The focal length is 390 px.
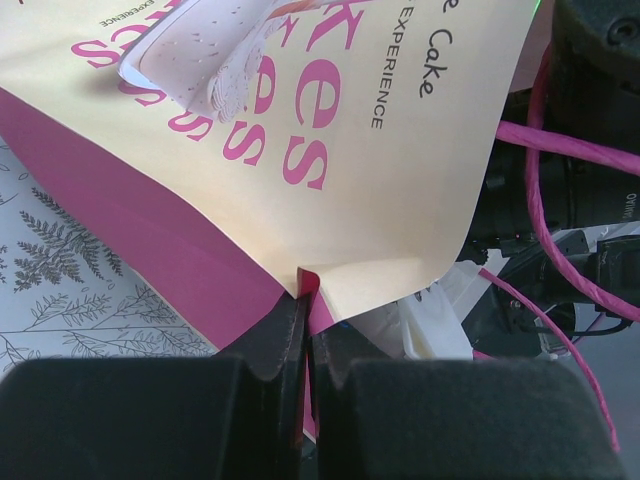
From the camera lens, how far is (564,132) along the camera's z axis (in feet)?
0.411

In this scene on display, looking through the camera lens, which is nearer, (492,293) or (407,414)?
(407,414)

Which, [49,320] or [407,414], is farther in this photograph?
[49,320]

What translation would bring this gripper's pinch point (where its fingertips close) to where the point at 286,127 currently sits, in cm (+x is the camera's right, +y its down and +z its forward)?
(-0.9, -6.6, 1.2)

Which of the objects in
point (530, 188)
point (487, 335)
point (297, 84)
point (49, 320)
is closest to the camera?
point (530, 188)

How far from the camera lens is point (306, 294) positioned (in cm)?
12.3

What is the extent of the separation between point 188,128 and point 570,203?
15.8 cm

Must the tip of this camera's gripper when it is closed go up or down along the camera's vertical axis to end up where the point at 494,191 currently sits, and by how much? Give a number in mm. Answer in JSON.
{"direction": "up", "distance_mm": 37}

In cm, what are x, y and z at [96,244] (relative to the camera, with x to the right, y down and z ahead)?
(-15.8, 0.1, 28.5)

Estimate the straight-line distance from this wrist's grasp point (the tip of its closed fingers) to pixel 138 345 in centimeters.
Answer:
20.1

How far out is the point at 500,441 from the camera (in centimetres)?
2.9

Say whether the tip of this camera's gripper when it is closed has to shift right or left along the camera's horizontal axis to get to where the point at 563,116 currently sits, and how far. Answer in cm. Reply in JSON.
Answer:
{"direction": "right", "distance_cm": 8.0}

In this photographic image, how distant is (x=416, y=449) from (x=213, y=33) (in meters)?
0.233

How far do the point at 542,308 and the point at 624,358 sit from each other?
221 millimetres

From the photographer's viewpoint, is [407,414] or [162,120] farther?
[162,120]

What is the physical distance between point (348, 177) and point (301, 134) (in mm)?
28

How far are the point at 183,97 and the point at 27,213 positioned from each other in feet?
0.524

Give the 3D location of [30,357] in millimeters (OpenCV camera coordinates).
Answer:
(-190, 77, 262)

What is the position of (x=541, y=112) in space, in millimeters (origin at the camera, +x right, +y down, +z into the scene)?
(75, -43, 128)

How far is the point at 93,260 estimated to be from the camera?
28.3cm

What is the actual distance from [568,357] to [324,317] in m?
0.561

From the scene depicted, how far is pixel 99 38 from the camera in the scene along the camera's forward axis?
0.217 meters

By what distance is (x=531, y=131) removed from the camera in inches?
4.89

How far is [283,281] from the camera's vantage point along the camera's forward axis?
13.3 cm

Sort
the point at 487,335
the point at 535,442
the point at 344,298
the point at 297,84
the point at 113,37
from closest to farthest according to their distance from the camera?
the point at 535,442 → the point at 344,298 → the point at 297,84 → the point at 113,37 → the point at 487,335

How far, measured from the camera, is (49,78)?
0.193 m

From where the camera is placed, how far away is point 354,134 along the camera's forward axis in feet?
0.472
